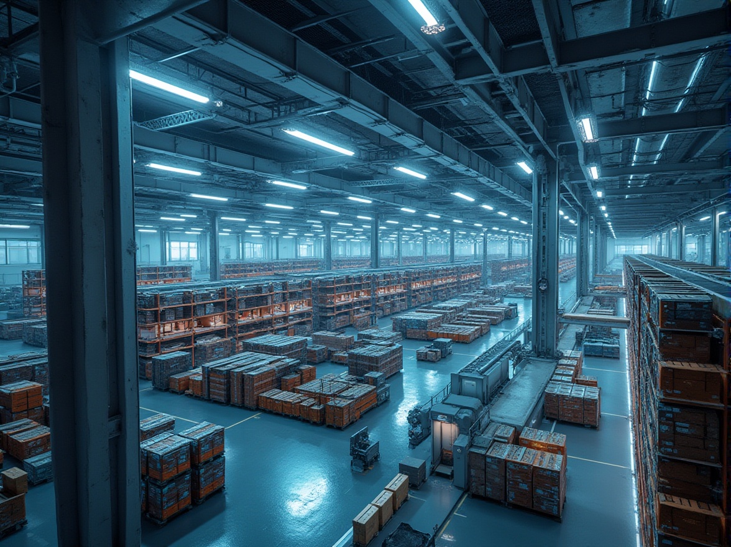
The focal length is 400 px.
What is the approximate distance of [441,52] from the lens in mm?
6293

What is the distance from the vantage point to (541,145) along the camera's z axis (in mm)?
12844

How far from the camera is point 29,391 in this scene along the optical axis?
999 centimetres

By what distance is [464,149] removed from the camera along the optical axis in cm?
1349

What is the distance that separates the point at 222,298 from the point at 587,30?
49.6ft

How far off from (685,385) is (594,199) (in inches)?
853

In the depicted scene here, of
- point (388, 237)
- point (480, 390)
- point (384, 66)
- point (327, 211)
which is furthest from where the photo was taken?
point (388, 237)

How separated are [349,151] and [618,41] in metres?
6.53

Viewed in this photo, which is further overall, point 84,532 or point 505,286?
point 505,286

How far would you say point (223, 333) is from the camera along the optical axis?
1722 centimetres

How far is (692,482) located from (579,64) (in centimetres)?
572

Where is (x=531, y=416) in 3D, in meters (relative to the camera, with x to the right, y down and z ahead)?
(4.14, 3.56, 9.99)

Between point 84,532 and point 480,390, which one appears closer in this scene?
point 84,532

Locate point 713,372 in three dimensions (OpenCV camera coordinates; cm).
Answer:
(359, 101, 414)

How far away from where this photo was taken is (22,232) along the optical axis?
33656mm

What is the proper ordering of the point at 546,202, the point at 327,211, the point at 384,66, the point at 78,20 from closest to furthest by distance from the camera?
the point at 78,20, the point at 384,66, the point at 546,202, the point at 327,211

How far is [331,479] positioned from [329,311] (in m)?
14.7

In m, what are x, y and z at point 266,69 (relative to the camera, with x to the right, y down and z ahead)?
(-1.53, -3.14, 6.20)

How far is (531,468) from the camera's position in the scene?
7.20 metres

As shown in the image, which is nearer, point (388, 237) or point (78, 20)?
point (78, 20)

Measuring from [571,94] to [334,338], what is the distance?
12322 millimetres

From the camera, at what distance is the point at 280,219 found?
3319 centimetres

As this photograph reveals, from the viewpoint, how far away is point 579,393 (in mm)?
11164
